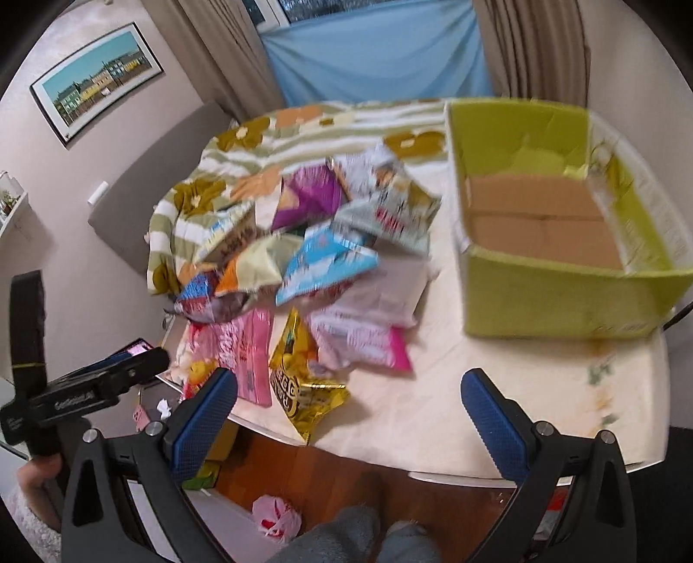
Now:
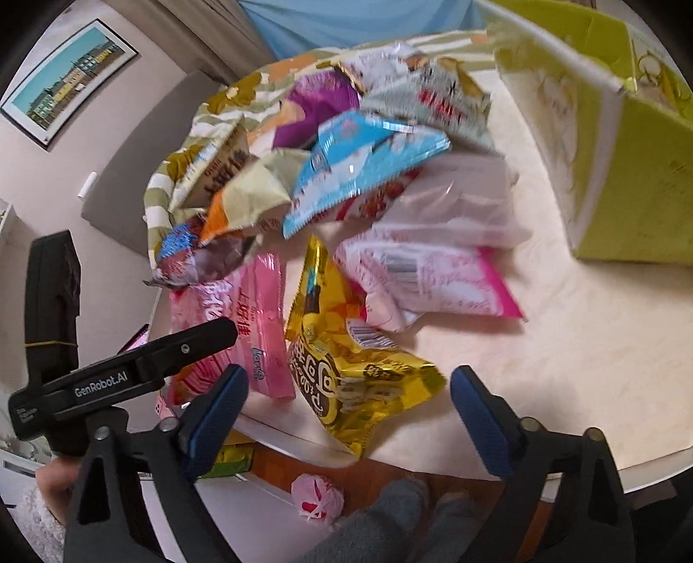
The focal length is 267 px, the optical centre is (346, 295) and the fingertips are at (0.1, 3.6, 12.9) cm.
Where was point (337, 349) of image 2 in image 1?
[300, 374]
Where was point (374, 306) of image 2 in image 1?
[322, 354]
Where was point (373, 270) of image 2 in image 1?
[323, 334]
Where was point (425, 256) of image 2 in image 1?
[353, 330]
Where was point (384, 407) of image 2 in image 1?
[321, 408]
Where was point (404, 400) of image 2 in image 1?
[331, 405]
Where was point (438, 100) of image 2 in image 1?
[388, 217]
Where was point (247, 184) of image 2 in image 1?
[253, 260]
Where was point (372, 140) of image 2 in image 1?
[335, 252]
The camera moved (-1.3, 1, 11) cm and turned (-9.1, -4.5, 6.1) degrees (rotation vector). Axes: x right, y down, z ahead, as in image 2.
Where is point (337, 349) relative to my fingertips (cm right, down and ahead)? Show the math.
Match in image 1: (300, 374)
Lens distortion: too large to triangulate
Depth ≈ 12.8 cm
Right of the camera = (x - centre x) · depth / focal length = (337 - 346) · 12.8 / 267 = -0.4 cm
Down from the camera = (y - centre y) · depth / focal length = (349 - 295) · 12.8 / 267 = 2.6 cm
From the fingertips = (right, down, depth) - fingertips = (-0.4, 2.6, 12.8) - (0.1, 3.6, 12.9) = (-0.5, -1.0, -0.1) cm
Between the fingers? maybe
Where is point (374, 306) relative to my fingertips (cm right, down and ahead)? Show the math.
Match in image 1: (322, 354)
Lens distortion: small
Corrected for the turn = (322, 354) rotated by (9.1, 4.5, -6.1) degrees = (347, 312)
Shift in x = 347 - 374 = -27 px
Pixels from centre = 347 - 346 = 1 px
Depth = (focal length · move right - pixels from centre · move ahead) / shift = (267 · (-1.3) - 1 · 11) / (-27) = (-347.1 - 11) / (-27) = -358.1 / (-27) = 13.3 cm
Right of the camera = (x - centre x) · depth / focal length = (374 - 346) · 13.3 / 267 = 1.4 cm
Down from the camera = (y - centre y) · depth / focal length = (306 - 295) · 13.3 / 267 = 0.5 cm
From the fingertips = (right, down, depth) - fingertips = (1.4, 0.5, 13.3) - (0.1, 3.6, 12.9) = (1.3, -3.1, 0.4) cm
Between the fingers? no
